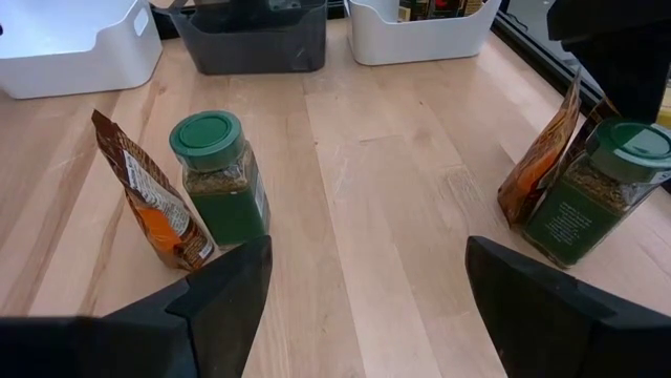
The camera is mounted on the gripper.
[request] Which way sideways should the green-lidded jar at column 218, row 179 move so that it sits halfway across the photo horizontally?
[reply] right
[request] Is the packet at column 152, row 211 to the right of the robot's fingers?
[reply] no
[request] Suppose the gripper extends 8.7 in forward. Do the fingertips end up beyond the point level with the packet at column 152, row 211?
[reply] yes
